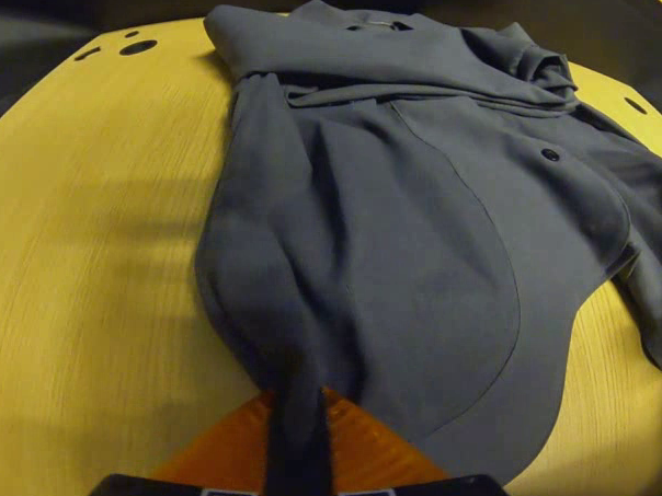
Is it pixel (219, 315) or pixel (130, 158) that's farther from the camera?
pixel (130, 158)
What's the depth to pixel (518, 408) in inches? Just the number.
5.0
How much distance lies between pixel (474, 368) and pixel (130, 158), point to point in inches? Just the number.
10.0
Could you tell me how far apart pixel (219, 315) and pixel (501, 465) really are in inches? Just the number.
5.9
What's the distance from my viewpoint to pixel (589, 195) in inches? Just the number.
7.0
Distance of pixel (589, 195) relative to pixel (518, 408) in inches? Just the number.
6.0
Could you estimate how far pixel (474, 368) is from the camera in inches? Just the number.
5.4
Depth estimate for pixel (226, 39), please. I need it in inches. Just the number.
9.6
